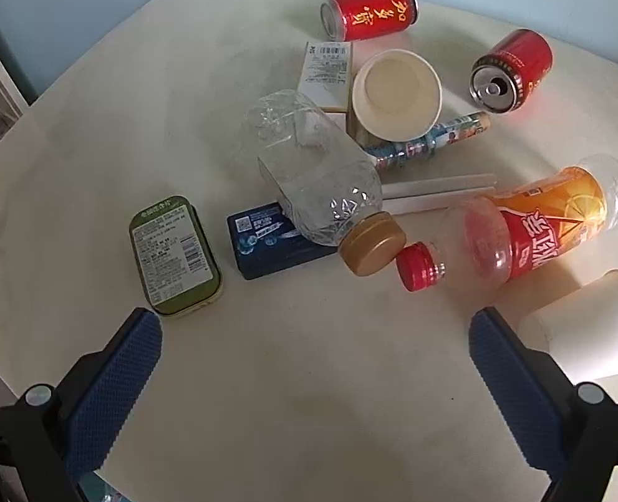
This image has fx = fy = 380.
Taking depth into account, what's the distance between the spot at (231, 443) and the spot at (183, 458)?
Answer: The spot at (231, 443) and the spot at (183, 458) are 3.7 cm apart.
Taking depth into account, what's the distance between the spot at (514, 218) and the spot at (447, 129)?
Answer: The spot at (514, 218) and the spot at (447, 129) are 12.0 cm apart.
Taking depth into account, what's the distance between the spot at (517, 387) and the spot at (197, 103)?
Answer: The spot at (517, 387) and the spot at (197, 103) are 40.5 cm apart.
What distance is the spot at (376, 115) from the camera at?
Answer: The spot at (376, 115) appears at a camera distance of 28.2 cm.
